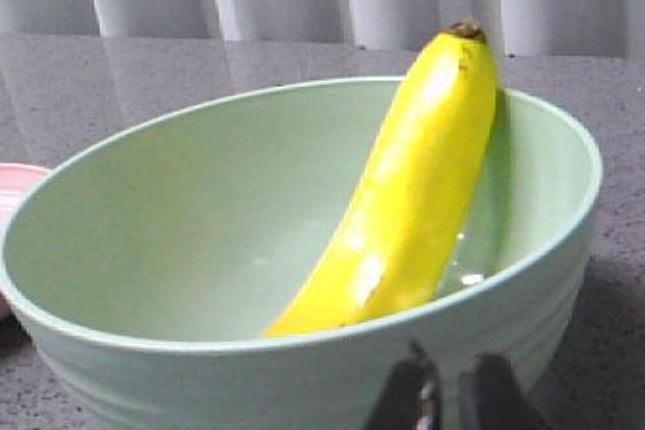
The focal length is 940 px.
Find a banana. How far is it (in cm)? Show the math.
Position in the image: (382, 263)
Edges: (361, 175), (459, 228)
Span in the image = √((459 - 361)² + (228 - 175)²) = 111 px
Actual span ≈ 4.2 cm
Depth = focal length · actual span / span in the image = 940 · 4.2 / 111 = 35.6 cm
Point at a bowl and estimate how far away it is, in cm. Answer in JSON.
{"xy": [148, 263], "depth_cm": 36.9}
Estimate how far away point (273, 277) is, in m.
0.394
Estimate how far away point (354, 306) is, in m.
0.323
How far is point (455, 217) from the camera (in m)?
0.350
